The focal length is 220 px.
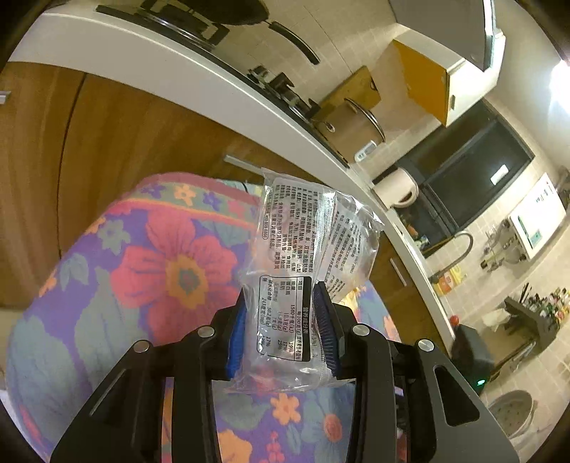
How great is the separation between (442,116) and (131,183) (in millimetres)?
1491

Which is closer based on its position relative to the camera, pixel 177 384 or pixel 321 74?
pixel 177 384

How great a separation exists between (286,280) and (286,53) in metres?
0.923

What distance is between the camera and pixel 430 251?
4.111ft

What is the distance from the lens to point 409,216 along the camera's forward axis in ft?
4.578

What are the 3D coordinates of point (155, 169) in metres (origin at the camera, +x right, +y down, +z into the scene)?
(-0.184, -0.094, 0.262)

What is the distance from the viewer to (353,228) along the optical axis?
5.41 inches

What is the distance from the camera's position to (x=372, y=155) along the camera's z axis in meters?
1.293

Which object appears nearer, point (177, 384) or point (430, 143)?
point (177, 384)

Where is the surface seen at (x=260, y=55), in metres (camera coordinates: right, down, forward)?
(-0.095, -0.686, 0.621)

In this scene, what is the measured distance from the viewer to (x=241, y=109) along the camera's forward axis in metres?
0.240

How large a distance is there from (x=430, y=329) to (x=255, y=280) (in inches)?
39.36

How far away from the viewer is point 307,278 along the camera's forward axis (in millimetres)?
114

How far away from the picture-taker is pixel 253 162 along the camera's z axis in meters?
0.349

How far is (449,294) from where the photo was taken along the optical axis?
113.3cm

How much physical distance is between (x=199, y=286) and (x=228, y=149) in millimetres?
211

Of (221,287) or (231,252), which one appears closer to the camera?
(221,287)

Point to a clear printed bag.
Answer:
(303, 256)
